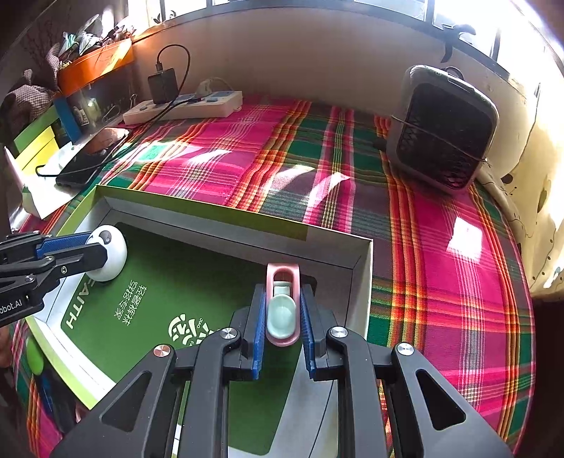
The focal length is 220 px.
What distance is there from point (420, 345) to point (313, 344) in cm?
9.5

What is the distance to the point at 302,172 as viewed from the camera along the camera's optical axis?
21.0cm

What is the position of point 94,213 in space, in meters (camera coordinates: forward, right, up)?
(0.154, -0.185, 0.017)

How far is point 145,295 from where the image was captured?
12.6cm

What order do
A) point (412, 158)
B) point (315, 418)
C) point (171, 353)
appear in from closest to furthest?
point (171, 353), point (315, 418), point (412, 158)

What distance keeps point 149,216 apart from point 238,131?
0.572 ft

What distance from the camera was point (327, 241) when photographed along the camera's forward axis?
0.412ft

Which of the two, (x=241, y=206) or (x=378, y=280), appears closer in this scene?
(x=378, y=280)

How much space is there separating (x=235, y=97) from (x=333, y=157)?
0.689ft

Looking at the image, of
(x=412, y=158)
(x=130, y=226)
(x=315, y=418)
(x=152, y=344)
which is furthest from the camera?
(x=412, y=158)

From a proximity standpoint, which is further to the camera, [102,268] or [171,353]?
[102,268]

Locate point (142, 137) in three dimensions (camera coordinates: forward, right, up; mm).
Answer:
(282, -227, 153)

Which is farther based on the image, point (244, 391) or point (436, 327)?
point (436, 327)

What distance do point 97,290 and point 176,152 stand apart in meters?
0.185

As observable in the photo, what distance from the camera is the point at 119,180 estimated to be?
8.00 inches

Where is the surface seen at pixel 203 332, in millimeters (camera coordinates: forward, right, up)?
(114, -47, -62)

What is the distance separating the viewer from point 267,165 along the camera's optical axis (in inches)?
8.57

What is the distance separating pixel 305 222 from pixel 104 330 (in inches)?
7.04

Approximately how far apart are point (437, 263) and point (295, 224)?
0.129m

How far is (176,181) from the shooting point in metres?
0.200

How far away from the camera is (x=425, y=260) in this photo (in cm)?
15.0

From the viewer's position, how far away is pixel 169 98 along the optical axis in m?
0.320

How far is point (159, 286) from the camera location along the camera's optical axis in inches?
5.13
